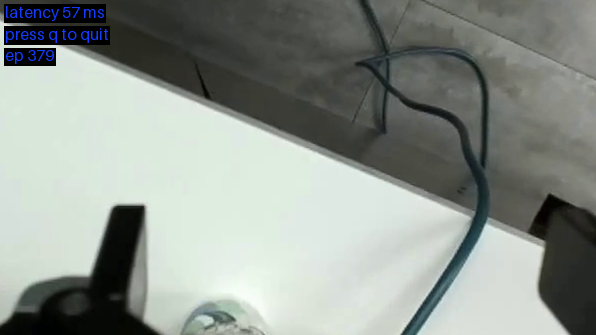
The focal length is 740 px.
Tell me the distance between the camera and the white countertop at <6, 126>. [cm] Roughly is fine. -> 46 cm.
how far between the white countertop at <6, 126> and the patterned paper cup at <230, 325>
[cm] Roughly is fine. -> 19 cm.
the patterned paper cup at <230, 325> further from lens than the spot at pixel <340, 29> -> No.
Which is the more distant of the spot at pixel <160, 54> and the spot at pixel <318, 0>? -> The spot at pixel <318, 0>.
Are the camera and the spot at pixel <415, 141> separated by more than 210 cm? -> No.
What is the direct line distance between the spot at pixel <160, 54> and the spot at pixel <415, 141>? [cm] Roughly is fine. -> 53 cm.
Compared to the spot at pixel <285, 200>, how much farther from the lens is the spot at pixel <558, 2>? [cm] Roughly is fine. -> 88 cm.
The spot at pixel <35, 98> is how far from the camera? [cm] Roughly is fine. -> 46 cm.
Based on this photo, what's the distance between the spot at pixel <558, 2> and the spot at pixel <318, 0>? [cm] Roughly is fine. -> 43 cm.
